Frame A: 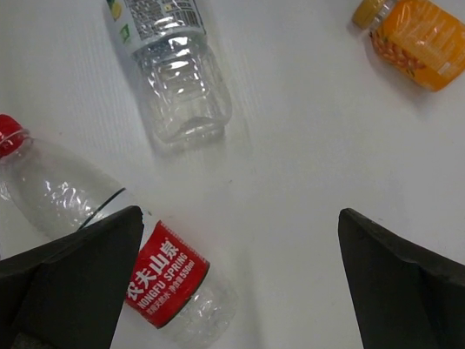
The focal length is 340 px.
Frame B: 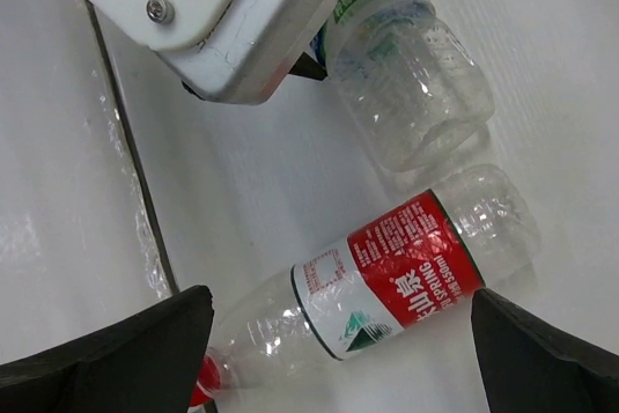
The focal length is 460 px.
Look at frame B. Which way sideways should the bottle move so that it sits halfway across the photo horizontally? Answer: left
